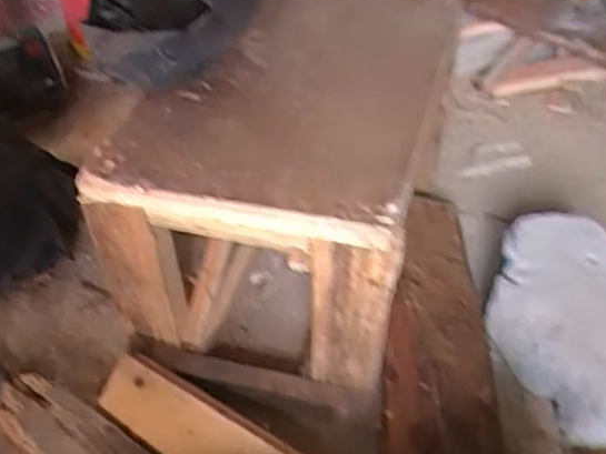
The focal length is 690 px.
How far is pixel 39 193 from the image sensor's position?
2.284 ft

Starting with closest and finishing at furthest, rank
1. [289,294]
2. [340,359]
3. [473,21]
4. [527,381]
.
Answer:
[340,359] → [527,381] → [289,294] → [473,21]

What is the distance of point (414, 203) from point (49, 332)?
0.389 metres

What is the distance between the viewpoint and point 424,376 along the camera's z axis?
1.848ft

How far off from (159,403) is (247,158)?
20.8 cm

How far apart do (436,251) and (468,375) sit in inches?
5.57

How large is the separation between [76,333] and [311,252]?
304mm

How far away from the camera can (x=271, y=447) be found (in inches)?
19.61

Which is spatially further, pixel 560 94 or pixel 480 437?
pixel 560 94

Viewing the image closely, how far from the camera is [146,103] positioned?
55.0cm

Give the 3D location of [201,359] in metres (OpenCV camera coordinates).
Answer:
(-0.088, 0.116, 0.591)

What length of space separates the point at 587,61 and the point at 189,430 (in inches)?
29.26

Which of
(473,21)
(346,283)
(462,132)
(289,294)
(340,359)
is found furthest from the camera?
(473,21)

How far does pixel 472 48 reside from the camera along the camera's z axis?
1.050m

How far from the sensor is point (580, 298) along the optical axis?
594 millimetres

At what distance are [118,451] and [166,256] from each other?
15.7cm

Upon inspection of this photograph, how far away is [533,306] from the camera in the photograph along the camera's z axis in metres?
0.602

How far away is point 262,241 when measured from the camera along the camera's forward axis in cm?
47.2

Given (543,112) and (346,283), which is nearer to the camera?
(346,283)

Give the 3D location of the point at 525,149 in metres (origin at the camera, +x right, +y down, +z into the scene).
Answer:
(0.266, -0.092, 0.861)

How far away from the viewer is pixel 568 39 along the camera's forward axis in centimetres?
97.0

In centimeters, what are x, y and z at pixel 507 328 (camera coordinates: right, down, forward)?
(17.6, 8.8, 60.6)

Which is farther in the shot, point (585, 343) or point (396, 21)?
point (396, 21)
